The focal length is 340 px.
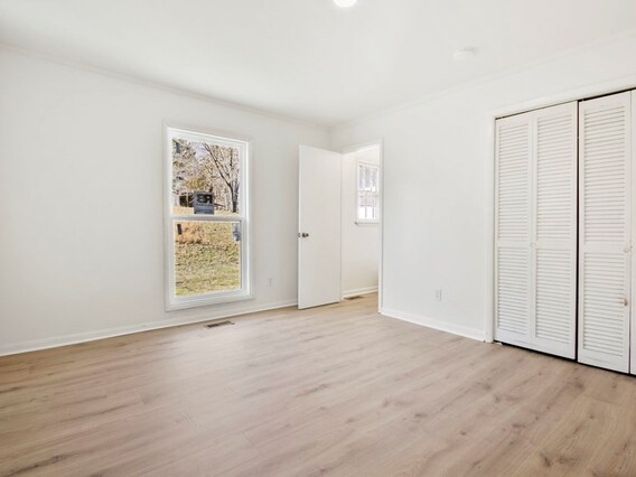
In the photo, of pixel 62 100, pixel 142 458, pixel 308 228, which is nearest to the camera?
pixel 142 458

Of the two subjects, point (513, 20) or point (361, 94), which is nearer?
point (513, 20)

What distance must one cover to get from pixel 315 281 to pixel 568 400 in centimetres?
306

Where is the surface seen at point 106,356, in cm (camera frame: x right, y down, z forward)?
(-177, 99, 286)

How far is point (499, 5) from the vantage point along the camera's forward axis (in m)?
2.30

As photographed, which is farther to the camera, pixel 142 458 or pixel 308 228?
pixel 308 228

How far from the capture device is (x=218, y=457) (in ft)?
5.33

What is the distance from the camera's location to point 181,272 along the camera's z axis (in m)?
3.90

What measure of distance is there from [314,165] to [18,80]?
10.2ft

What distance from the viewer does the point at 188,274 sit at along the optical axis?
396cm

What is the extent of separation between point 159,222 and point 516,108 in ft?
12.1

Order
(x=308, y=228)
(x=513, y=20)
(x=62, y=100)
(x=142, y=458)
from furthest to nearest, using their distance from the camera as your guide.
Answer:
1. (x=308, y=228)
2. (x=62, y=100)
3. (x=513, y=20)
4. (x=142, y=458)

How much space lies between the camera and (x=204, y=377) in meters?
2.49

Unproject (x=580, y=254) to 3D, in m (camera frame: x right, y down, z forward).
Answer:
(2.13, 0.13, 2.82)

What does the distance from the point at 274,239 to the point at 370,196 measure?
2156 mm

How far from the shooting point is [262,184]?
4487 mm

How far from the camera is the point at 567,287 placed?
2.89 meters

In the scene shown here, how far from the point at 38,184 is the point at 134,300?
4.46ft

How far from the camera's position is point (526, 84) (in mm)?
3107

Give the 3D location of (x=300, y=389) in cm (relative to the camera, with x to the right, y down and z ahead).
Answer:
(-12, 102, 233)

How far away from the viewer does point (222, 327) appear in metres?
3.74

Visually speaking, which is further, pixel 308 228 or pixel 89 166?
pixel 308 228

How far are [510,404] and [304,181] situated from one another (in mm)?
3371
